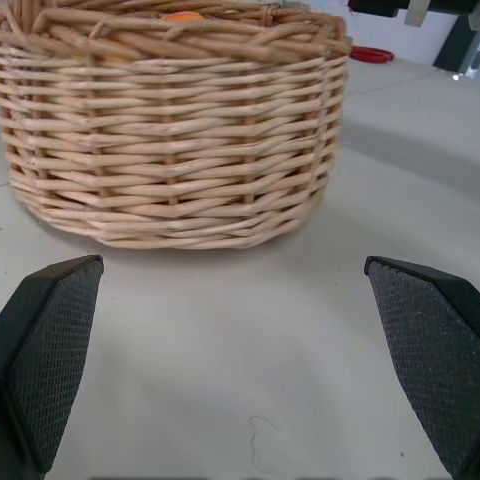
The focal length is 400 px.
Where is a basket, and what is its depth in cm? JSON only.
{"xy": [157, 132], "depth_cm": 16.2}
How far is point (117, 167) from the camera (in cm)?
17.4
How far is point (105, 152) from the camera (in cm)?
17.3
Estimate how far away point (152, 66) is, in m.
0.150
